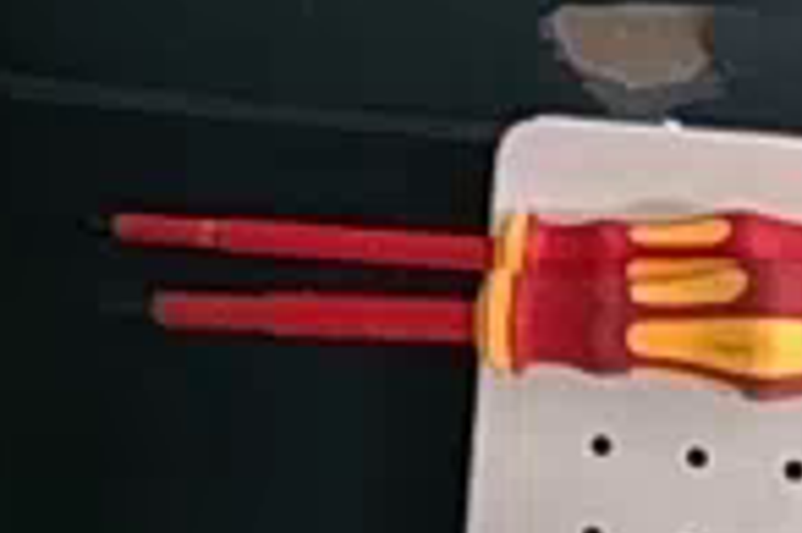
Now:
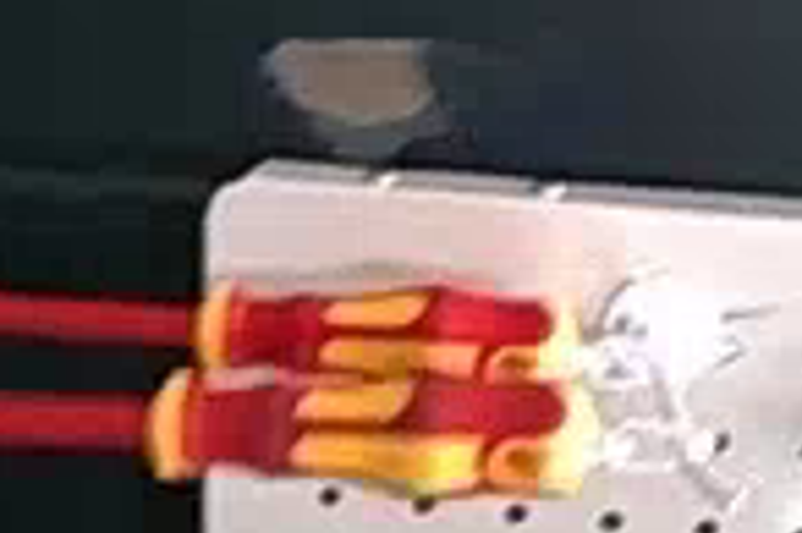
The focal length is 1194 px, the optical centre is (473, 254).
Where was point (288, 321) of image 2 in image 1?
[592, 242]
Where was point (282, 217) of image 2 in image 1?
[573, 153]
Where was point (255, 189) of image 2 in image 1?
[546, 127]
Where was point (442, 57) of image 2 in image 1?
[722, 23]
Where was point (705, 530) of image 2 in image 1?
out of view
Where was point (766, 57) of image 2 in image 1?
out of view
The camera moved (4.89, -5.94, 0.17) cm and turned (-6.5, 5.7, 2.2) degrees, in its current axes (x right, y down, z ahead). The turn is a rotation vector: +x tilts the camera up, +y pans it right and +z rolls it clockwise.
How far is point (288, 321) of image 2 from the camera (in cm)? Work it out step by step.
Same point in image 1: (592, 242)
Lens distortion: small
Without the rotation = (592, 242) rotated by (6.5, -5.7, -2.2) degrees = (470, 104)
Disparity in y = 104 - 321 = -217 px
Pixels from centre = 104 - 254 = -150 px
Depth = (focal length * move down - pixels from centre * move ahead) / disparity = (1194 * (-5.94) - (-150) * 0.17) / (-217) = (-7092.36 - (-25.5)) / (-217) = -7066.86 / (-217) = 32.6 cm
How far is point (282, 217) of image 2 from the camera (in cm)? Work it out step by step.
Same point in image 1: (573, 153)
Lens distortion: small
Without the rotation = (573, 153) rotated by (6.5, -5.7, -2.2) degrees = (448, 14)
Disparity in y = 14 - 217 = -203 px
Pixels from centre = 14 - 254 = -240 px
Depth = (focal length * move down - pixels from centre * move ahead) / disparity = (1194 * (-5.94) - (-240) * 0.17) / (-203) = (-7092.36 - (-40.8)) / (-203) = -7051.56 / (-203) = 34.7 cm
